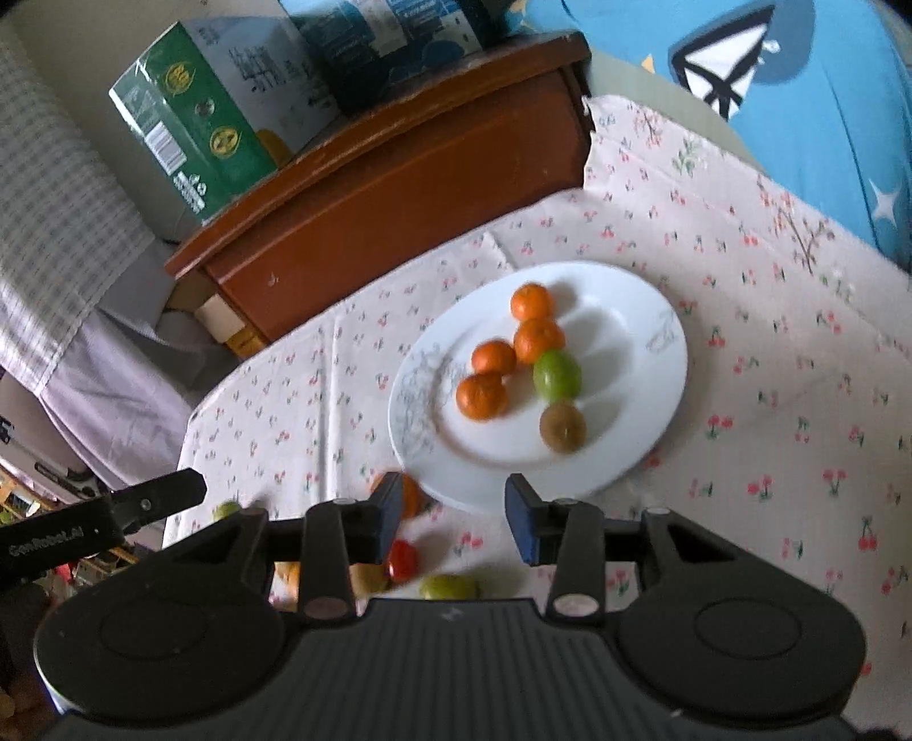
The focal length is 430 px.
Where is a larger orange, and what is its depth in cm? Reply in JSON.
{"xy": [536, 336], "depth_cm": 26.0}
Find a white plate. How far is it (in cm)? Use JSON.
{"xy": [625, 336], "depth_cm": 25.8}
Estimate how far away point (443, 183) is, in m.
0.388
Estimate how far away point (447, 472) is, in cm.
24.7
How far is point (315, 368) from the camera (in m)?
0.407
